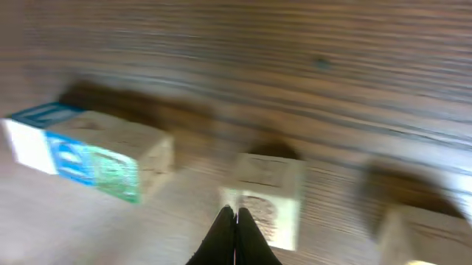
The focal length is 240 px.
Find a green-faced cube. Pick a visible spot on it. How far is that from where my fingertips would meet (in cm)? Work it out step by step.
Where the fingertips would meet: at (233, 219), depth ≈ 9.5 cm
Green-faced cube: at (131, 151), depth ≈ 11.6 cm
Forward = object depth - fingertip depth = 11.6 - 9.5 = 2.1 cm
Right of the fingertips ≈ -5.0 cm
Down from the fingertips ≈ -2.5 cm
Distance = √(forward² + right² + down²) = √(2.1² + (-5.0)² + (-2.5)²) = 6.0 cm
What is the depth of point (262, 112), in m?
0.113
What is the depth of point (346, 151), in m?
0.107
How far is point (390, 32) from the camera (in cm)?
8.4
